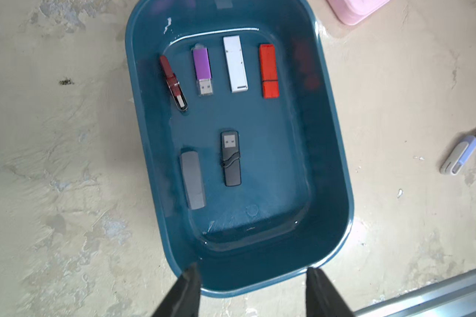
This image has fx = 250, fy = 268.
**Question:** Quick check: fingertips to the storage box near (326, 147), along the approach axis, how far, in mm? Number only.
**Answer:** 153

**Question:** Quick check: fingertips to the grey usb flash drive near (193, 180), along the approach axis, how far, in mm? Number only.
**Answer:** 144

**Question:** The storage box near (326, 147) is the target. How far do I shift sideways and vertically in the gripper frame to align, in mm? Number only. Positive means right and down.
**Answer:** [67, 27]

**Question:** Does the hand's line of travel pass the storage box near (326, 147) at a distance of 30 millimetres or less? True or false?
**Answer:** false

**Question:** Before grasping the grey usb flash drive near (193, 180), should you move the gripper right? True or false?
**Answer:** false

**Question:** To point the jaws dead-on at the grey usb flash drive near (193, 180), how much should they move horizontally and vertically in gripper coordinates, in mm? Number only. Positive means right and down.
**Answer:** [-65, 58]

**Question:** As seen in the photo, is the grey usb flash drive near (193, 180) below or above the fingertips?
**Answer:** above

